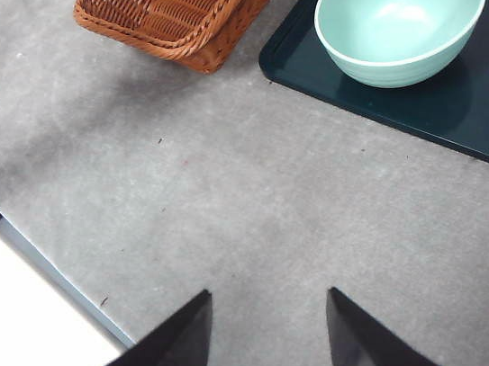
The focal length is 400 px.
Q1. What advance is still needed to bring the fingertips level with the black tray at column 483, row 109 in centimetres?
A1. 21 centimetres.

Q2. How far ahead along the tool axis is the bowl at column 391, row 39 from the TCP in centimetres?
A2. 28 centimetres.

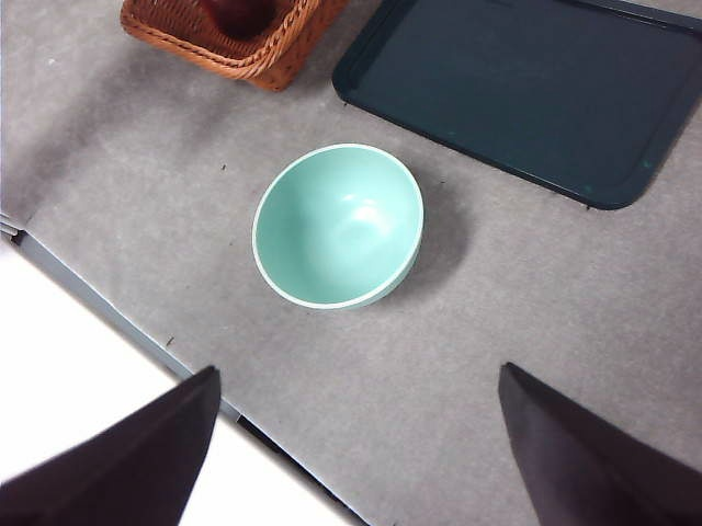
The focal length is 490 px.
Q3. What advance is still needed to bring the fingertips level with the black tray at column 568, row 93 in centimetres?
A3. 29 centimetres.

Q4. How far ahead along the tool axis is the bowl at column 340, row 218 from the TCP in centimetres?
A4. 27 centimetres.

